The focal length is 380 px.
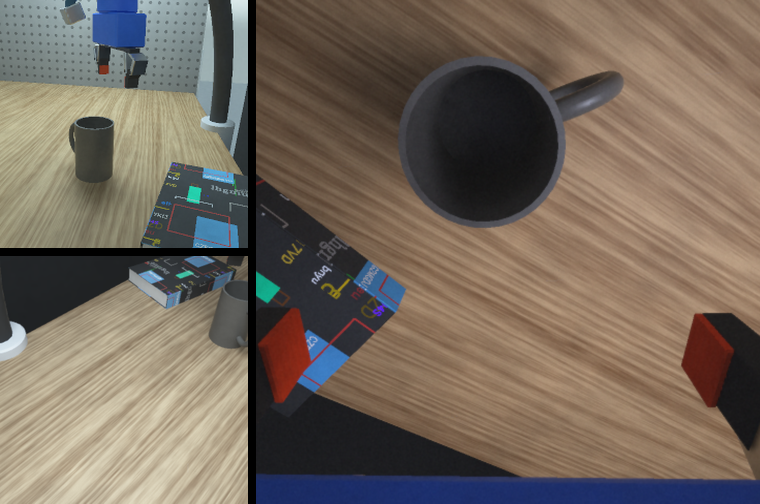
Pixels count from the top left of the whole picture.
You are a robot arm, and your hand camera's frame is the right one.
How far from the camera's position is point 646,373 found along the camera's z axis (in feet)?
1.093

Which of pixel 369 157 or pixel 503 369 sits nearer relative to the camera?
pixel 369 157

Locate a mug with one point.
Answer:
[491, 137]

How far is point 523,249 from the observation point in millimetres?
280

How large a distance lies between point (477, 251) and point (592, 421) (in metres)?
0.202

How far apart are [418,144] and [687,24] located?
0.569 feet

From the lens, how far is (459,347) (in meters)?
0.316

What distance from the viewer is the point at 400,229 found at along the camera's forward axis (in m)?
0.271

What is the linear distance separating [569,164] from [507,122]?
1.97 inches

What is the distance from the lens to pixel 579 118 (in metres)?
0.243

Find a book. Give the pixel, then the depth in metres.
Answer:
[258, 261], 0.244 metres

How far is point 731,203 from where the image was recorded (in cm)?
27.0

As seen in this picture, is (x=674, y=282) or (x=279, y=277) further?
(x=674, y=282)

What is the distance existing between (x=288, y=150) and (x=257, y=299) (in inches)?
4.03

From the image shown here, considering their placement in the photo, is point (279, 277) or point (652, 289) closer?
point (279, 277)

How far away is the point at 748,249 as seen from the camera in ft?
0.935

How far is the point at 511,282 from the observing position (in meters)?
0.291

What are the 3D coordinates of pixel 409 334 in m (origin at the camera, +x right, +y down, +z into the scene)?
(-0.081, 0.068, 0.309)

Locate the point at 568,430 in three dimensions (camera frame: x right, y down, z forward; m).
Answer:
(0.057, 0.168, 0.359)
